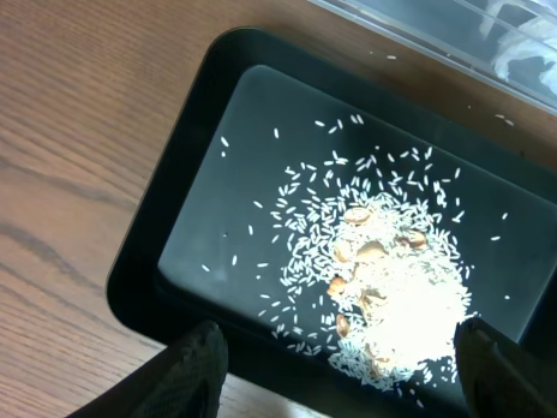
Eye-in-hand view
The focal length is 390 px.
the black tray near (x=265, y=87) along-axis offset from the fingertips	189 mm
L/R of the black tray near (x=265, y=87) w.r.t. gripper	left
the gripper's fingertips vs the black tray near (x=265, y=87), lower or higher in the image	lower
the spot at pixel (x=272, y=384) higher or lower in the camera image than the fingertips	lower
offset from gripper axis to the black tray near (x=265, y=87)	46 mm left / 28 mm up
